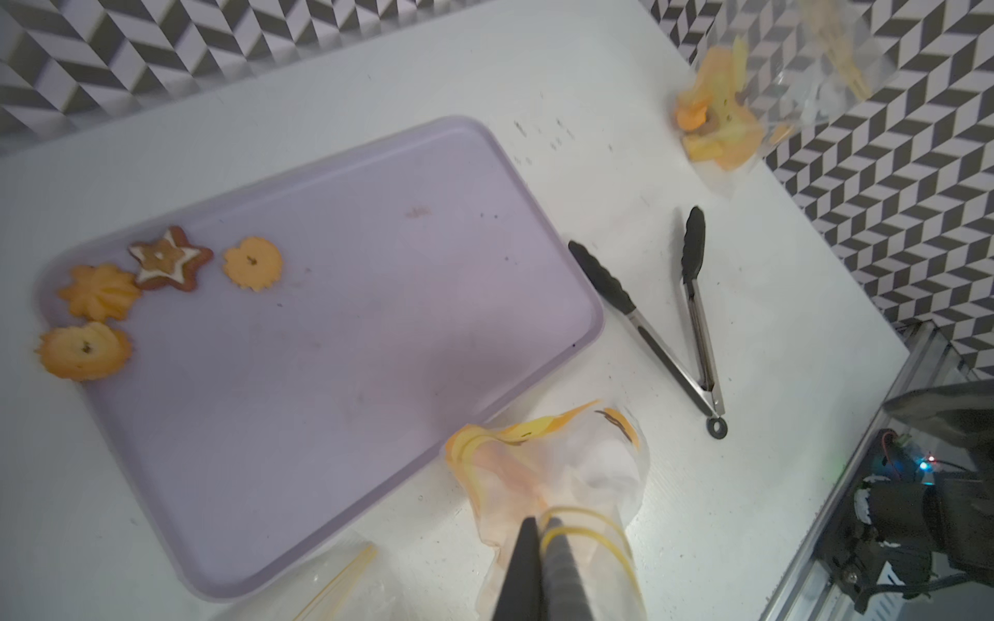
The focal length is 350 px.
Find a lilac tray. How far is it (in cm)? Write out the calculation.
Pixel: (350, 322)
Opposite edges: (251, 185), (410, 476)
Size in pixels = sqrt((410 - 251)^2 + (476 - 185)^2) = 332 px
True size ≈ 28.7 cm
Depth = focal length * true size / size in pixels = 350 * 28.7 / 332 = 30.3 cm
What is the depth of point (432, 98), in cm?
39.8
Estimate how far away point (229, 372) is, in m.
0.28
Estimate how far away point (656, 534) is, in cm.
33.8
